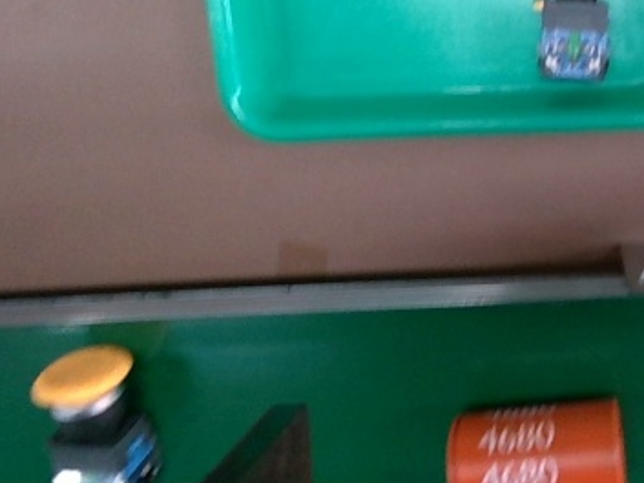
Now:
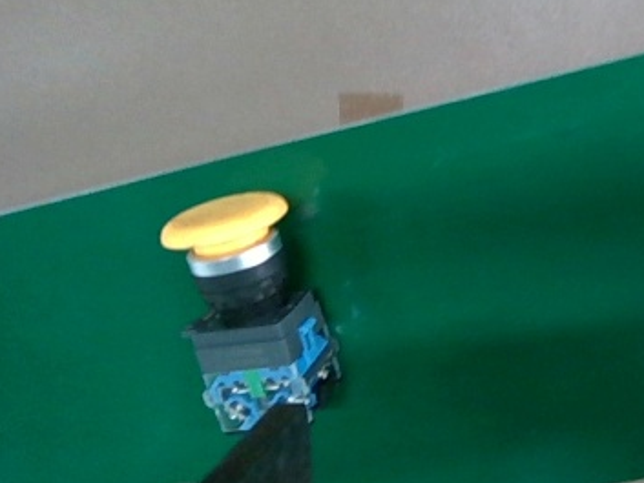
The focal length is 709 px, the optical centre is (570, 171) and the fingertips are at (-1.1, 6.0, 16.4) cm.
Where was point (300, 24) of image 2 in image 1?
[257, 187]
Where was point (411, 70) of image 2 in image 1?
[340, 233]
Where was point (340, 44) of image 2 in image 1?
[286, 206]
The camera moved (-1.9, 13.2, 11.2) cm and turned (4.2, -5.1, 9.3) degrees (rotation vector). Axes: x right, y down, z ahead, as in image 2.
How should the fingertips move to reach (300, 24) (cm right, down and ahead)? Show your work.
Same point in image 1: (257, 187)
Lens distortion: small
Corrected for the turn = (257, 187) rotated by (-4.2, 5.1, -9.3) degrees = (338, 282)
Disparity in y = 282 − 24 = 258 px
Pixels from centre = 282 − 171 = 111 px
Depth = (focal length × move down − pixels from centre × move ahead) / disparity = (709 × 13.2 − 111 × 11.2) / 258 = (9358.8 − 1243.2) / 258 = 8115.6 / 258 = 31.5 cm
Right of the camera = (x − centre x) × depth / focal length = (300 − 570) × 31.5 / 709 = -12.0 cm
Down from the camera = (y − centre y) × depth / focal length = (24 − 171) × 31.5 / 709 = -6.5 cm
From the fingertips = (right, down, depth) − fingertips = (-12.0, -6.5, 31.5) − (-1.1, 6.0, 16.4) = (-10.9, -12.5, 15.1) cm
Between the fingers? no
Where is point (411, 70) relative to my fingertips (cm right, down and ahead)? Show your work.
Same point in image 1: (340, 233)
Lens distortion: small
Corrected for the turn = (340, 233) rotated by (-4.2, 5.1, -9.3) degrees = (423, 314)
Disparity in y = 314 − 70 = 244 px
Pixels from centre = 314 − 171 = 143 px
Depth = (focal length × move down − pixels from centre × move ahead) / disparity = (709 × 13.2 − 143 × 11.2) / 244 = (9358.8 − 1601.6) / 244 = 7757.2 / 244 = 31.8 cm
Right of the camera = (x − centre x) × depth / focal length = (411 − 570) × 31.8 / 709 = -7.1 cm
Down from the camera = (y − centre y) × depth / focal length = (70 − 171) × 31.8 / 709 = -4.5 cm
From the fingertips = (right, down, depth) − fingertips = (-7.1, -4.5, 31.8) − (-1.1, 6.0, 16.4) = (-6.0, -10.5, 15.4) cm
Between the fingers? no
